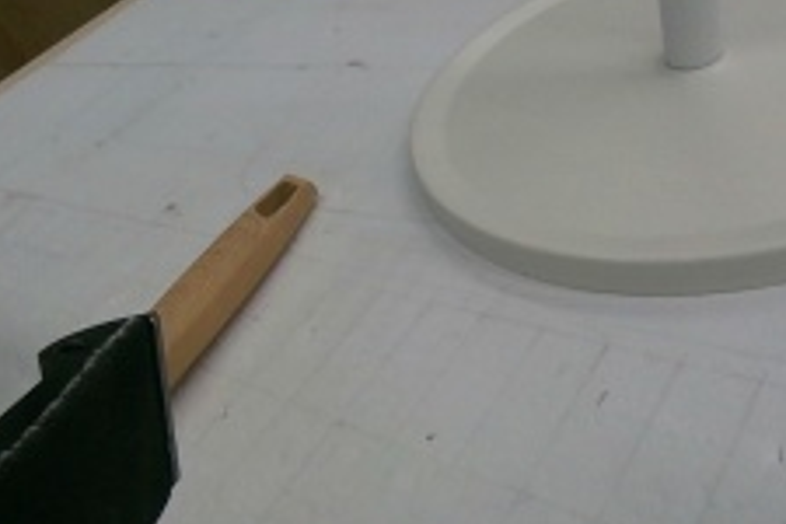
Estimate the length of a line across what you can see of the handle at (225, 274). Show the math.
Physical span ≈ 2.1 cm
Endpoints: (202, 256), (251, 296)
Span in pixels = √((251 - 202)² + (296 - 256)²) = 63 px
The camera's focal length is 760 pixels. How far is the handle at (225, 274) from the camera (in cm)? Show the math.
Distance from the camera = focal length · physical span / span in pixels = 760 · 2.1 / 63 = 25.3 cm
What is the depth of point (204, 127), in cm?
38.5
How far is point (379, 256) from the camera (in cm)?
25.7
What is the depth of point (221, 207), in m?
0.317
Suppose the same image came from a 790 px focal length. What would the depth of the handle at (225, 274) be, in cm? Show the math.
Distance from the camera = focal length · physical span / span in pixels = 790 · 2.1 / 63 = 26.3 cm
